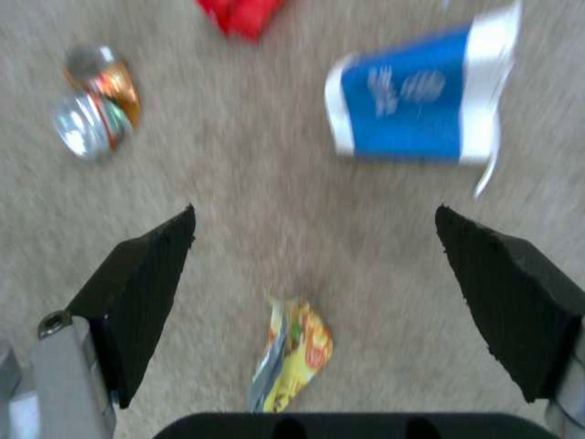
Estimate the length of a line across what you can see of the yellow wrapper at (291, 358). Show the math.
Actual span ≈ 4.7 cm
Edges: (264, 353), (324, 366)
Span in pixels = √((324 - 264)² + (366 - 353)²) = 61 px
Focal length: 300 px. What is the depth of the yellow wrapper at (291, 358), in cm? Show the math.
Distance from the camera = focal length × actual span / span in pixels = 300 × 4.7 / 61 = 23.1 cm
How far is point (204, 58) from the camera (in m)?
0.30
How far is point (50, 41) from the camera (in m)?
0.37
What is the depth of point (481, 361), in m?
0.21
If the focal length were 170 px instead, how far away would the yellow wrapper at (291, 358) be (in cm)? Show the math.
Distance from the camera = focal length × actual span / span in pixels = 170 × 4.7 / 61 = 13.1 cm
